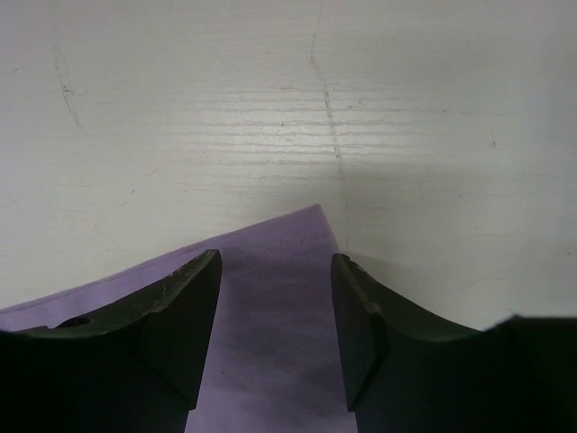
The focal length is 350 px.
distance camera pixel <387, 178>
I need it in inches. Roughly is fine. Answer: 6
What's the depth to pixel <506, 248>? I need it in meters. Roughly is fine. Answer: 0.15
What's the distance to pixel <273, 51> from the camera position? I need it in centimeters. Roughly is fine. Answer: 15
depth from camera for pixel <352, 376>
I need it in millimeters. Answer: 103
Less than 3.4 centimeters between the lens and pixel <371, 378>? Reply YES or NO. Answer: NO
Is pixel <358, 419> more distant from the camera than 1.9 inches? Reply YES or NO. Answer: YES
